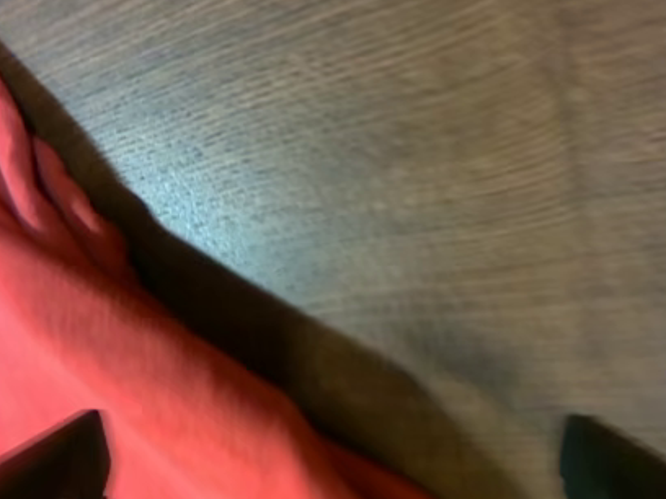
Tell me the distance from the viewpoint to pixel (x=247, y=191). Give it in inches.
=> 6 in, roughly.
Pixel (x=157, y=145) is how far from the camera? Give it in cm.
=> 16 cm.
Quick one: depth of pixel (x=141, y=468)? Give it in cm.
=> Estimated at 17 cm.
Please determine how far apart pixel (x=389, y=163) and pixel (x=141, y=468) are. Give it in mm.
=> Around 127 mm, point to point.
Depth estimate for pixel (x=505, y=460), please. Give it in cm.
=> Depth: 13 cm.
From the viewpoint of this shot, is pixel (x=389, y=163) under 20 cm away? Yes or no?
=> yes
